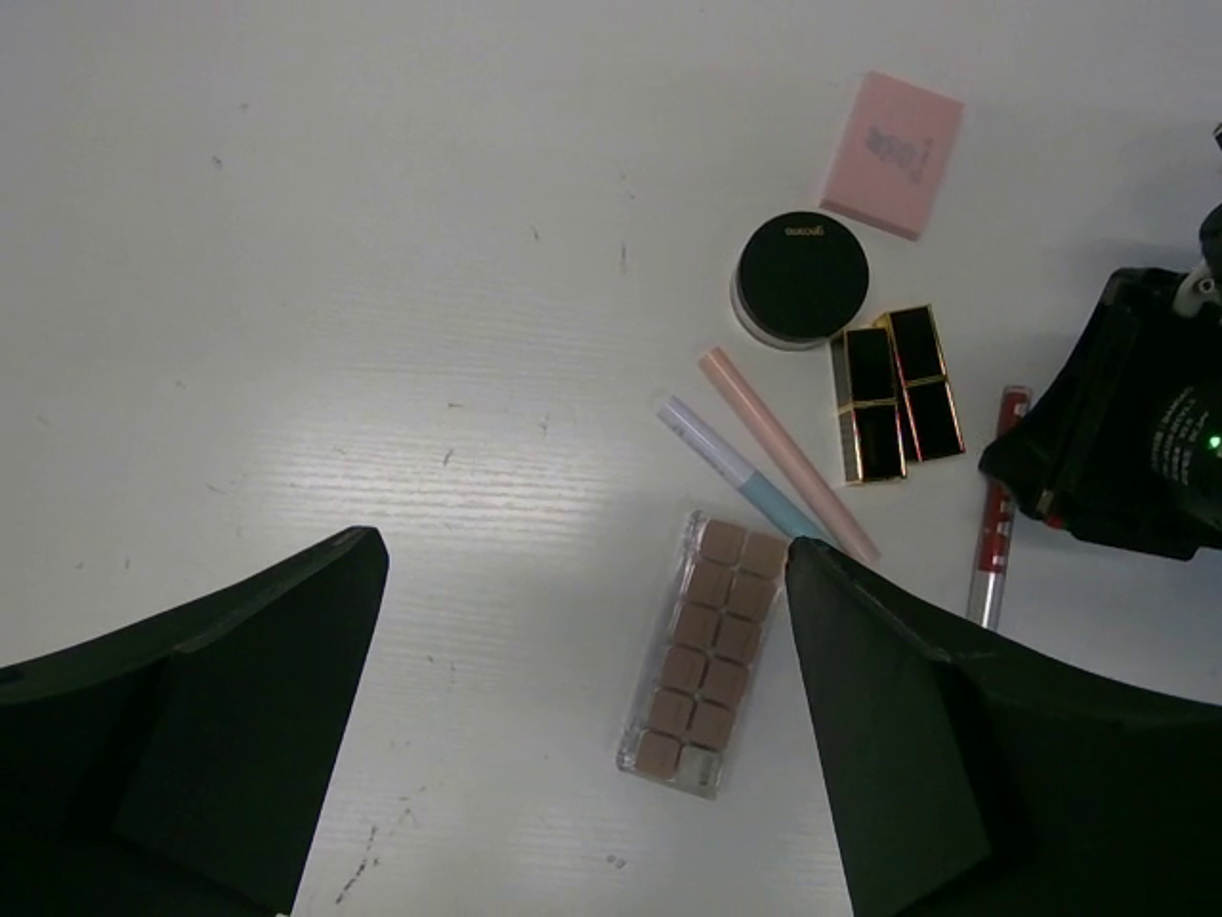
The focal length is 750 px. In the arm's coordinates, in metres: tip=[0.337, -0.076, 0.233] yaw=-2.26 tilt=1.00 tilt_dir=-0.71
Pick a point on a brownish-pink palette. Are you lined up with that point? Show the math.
Brownish-pink palette: at (707, 650)
Spot straight below the gripper: (588, 552)
Error right in the picture ≈ 0.057 m
Error up in the picture ≈ -0.045 m
Picture right, in the arm's axes = (cos(yaw), sin(yaw)) = (cos(-2.26), sin(-2.26)) = (-0.636, -0.772)
Picture up, in the arm's axes = (-sin(yaw), cos(yaw)) = (0.772, -0.636)
Move = error right × picture right + error up × picture up = 0.057 × (-0.636, -0.772) + (-0.045) × (0.772, -0.636) = (-0.071, -0.015) m
Target = tip + move = (0.337, -0.076) + (-0.071, -0.015) = (0.266, -0.091) m
Distance to move = √((-0.071)² + (-0.015)²) = 0.073 m
Lined up (within 0.02 m)? 0.073 ≥ 0.02, so no
